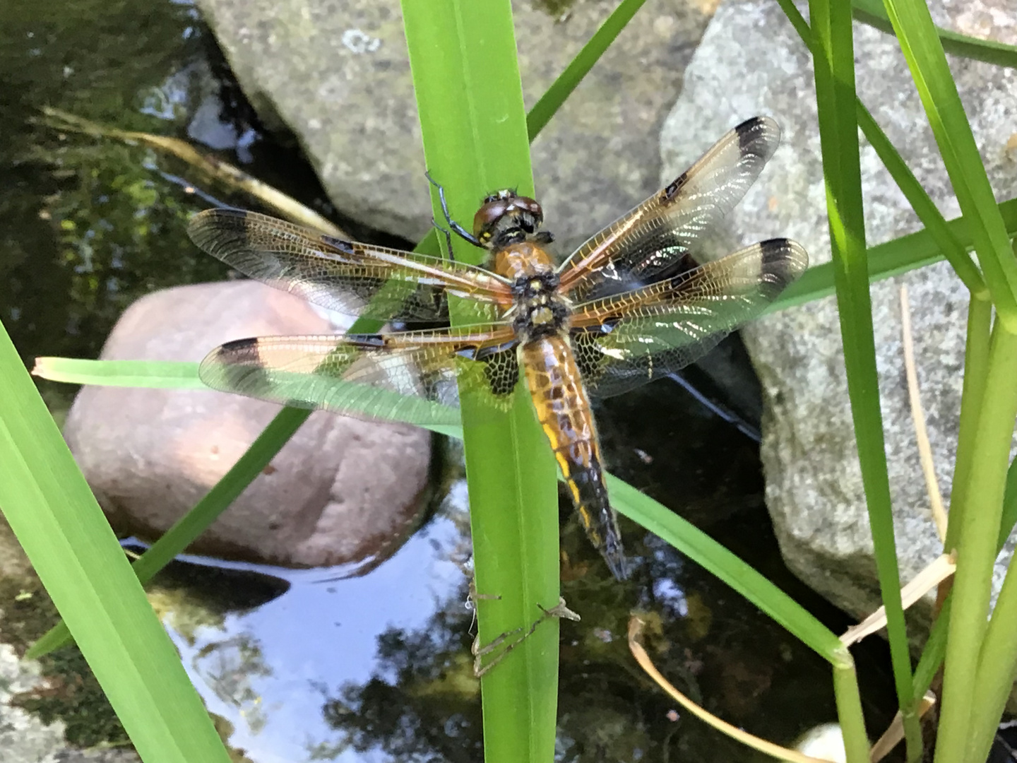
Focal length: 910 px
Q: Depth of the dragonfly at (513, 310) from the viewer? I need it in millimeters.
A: 105 millimeters
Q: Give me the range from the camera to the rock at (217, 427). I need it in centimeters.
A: 13 centimeters
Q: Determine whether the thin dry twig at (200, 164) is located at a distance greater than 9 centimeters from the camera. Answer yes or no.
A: yes
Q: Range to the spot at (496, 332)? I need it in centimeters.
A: 10 centimeters
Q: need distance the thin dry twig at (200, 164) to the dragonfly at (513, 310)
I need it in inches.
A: 4 inches
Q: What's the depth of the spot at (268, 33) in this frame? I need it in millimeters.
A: 165 millimeters
